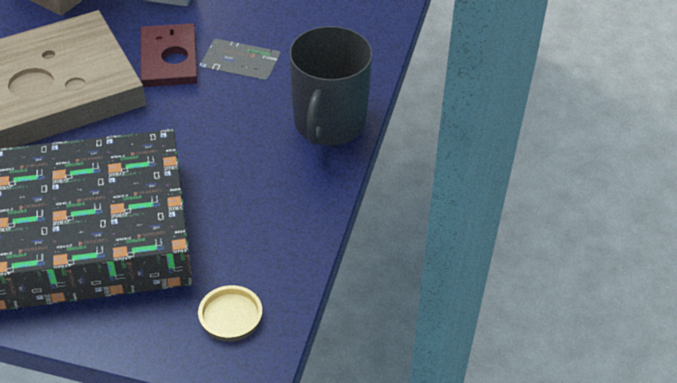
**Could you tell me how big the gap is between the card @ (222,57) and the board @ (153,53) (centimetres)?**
0.4cm

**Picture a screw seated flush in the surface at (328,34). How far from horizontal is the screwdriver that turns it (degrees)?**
0 degrees

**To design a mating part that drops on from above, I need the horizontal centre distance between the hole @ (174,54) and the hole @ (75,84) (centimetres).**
12.8cm

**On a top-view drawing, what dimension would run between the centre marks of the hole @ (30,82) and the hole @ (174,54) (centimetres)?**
17.1cm

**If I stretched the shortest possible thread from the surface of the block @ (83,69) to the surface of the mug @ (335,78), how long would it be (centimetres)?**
17.1cm

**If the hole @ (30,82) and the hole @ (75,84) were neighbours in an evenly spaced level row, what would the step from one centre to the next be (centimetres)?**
5.1cm

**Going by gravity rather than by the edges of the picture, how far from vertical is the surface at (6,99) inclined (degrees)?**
90 degrees

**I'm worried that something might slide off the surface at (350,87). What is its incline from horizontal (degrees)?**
90 degrees

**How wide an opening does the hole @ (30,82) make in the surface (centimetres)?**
5.1cm

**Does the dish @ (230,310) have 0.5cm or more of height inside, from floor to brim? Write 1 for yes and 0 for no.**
1

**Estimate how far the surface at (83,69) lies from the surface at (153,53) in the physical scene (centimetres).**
9.2cm

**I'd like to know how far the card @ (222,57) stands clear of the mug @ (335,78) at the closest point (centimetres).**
6.0cm

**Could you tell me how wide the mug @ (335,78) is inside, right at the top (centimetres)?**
8.7cm

